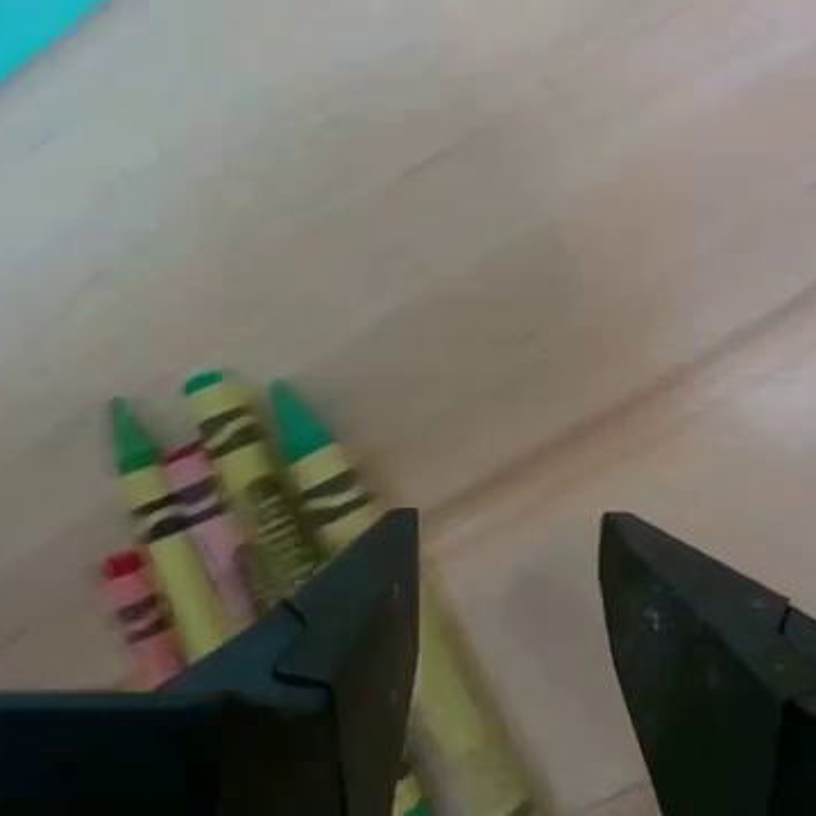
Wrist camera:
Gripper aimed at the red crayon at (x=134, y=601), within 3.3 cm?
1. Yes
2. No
2
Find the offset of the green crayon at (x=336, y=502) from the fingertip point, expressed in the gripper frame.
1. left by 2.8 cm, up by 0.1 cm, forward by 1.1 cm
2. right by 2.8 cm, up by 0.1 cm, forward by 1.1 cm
1
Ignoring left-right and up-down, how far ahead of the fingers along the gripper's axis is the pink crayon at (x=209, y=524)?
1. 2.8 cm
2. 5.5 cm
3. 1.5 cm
3
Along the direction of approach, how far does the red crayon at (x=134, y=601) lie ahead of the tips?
1.3 cm
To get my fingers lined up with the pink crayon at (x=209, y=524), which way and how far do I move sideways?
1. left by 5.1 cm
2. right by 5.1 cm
1
